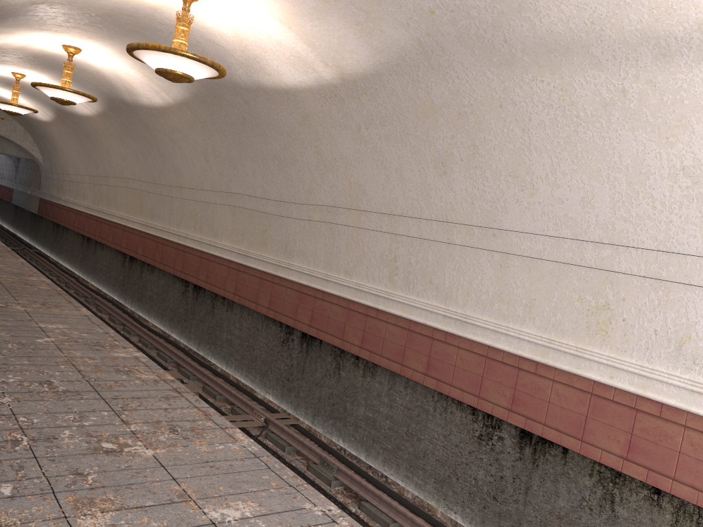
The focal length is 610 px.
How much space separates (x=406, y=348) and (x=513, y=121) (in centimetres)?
303

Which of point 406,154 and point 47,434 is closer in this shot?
point 47,434

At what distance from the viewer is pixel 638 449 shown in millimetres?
5057

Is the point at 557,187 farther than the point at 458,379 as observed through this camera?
No

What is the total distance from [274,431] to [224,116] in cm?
495

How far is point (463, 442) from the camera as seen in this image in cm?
660

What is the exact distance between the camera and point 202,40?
7.76m

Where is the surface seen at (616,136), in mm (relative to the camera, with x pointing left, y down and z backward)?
(-2101, -1008, -4821)

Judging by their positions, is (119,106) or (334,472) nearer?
(334,472)

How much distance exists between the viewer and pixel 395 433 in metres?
7.42

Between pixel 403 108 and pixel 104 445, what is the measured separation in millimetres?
4299

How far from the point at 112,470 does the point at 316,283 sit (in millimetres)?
4995

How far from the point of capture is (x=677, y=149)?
4511 millimetres

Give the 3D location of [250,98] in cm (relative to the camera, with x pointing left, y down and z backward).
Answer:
(143, -234, -863)

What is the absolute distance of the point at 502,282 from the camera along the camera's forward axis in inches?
246

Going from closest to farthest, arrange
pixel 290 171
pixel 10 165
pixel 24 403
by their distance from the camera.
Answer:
pixel 24 403, pixel 290 171, pixel 10 165

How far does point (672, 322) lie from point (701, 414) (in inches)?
28.8

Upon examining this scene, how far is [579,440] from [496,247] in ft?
6.60

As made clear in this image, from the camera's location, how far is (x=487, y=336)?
6369 millimetres

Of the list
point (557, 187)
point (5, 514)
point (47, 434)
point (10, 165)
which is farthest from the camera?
point (10, 165)

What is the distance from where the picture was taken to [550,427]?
18.7 feet

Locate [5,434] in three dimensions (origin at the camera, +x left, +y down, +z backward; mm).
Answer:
(2466, 1215, -4335)

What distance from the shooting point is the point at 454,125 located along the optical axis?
239 inches
